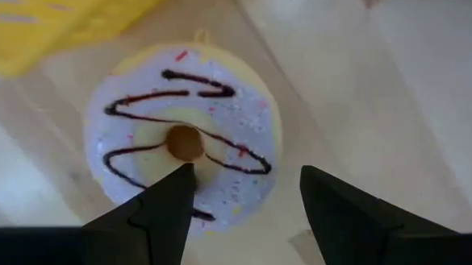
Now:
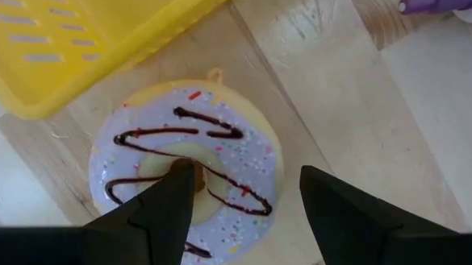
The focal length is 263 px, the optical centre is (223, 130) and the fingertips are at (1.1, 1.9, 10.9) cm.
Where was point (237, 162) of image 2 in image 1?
[231, 122]
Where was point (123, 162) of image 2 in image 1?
[116, 132]
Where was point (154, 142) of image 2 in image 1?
[145, 108]
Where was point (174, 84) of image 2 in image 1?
[160, 46]
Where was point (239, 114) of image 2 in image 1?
[228, 71]
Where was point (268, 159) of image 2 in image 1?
[263, 116]
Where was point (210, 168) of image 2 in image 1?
[204, 130]
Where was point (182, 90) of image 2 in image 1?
[168, 52]
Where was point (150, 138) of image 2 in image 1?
[141, 105]
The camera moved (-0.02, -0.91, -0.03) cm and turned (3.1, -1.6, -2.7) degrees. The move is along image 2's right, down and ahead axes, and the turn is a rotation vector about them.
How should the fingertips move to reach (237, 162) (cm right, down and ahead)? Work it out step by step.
Match in image 1: (231, 122)
Lens distortion: small
Without the rotation = (231, 122) rotated by (-3.1, 1.6, 2.7) degrees = (238, 137)
Parallax in y = 137 − 162 = -25 px
Pixels from centre = 137 − 130 = 7 px
Depth = (focal length × move down − pixels from centre × move ahead) / parallax = (263 × (-0.91) − 7 × (-0.03)) / (-25) = (-239.33 − (-0.21)) / (-25) = -239.12 / (-25) = 9.6 cm
Right of the camera = (x − centre x) × depth / focal length = (237 − 223) × 9.6 / 263 = 0.5 cm
Down from the camera = (y − centre y) × depth / focal length = (162 − 130) × 9.6 / 263 = 1.2 cm
Offset = (right, down, depth) − fingertips = (0.5, 1.2, 9.6) − (1.1, 1.9, 10.9) = (-0.6, -0.7, -1.3) cm
Would the fingertips close on that exact spot? maybe
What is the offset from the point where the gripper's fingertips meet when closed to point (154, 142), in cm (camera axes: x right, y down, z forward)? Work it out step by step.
Match in image 1: (145, 108)
Lens distortion: small
Without the rotation = (145, 108) rotated by (-3.1, 1.6, 2.7) degrees = (154, 119)
Parallax in y = 119 − 142 = -23 px
Pixels from centre = 119 − 130 = -11 px
Depth = (focal length × move down − pixels from centre × move ahead) / parallax = (263 × (-0.91) − (-11) × (-0.03)) / (-23) = (-239.33 − 0.33) / (-23) = -239.66 / (-23) = 10.4 cm
Right of the camera = (x − centre x) × depth / focal length = (154 − 223) × 10.4 / 263 = -2.7 cm
Down from the camera = (y − centre y) × depth / focal length = (142 − 130) × 10.4 / 263 = 0.5 cm
Offset = (right, down, depth) − fingertips = (-2.7, 0.5, 10.4) − (1.1, 1.9, 10.9) = (-3.8, -1.4, -0.5) cm
Would the fingertips close on that exact spot? maybe
